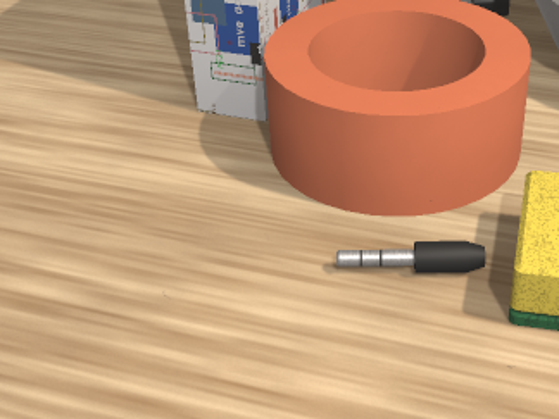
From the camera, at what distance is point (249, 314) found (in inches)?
14.11

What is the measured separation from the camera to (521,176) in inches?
16.56

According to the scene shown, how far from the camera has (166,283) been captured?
1.233 feet

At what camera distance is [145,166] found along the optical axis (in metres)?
0.444

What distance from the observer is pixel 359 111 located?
0.379 meters
